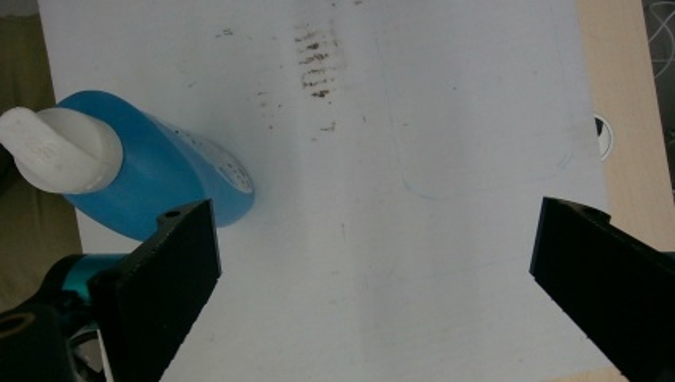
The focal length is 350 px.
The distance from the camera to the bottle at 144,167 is 15.3cm.
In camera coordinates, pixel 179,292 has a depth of 7.7cm.
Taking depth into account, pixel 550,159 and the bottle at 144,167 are 35.0cm apart.
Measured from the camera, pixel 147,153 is 15.5cm away.
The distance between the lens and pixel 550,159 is 34.0cm.
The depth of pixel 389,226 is 33.0cm.
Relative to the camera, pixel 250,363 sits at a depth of 32.2cm.
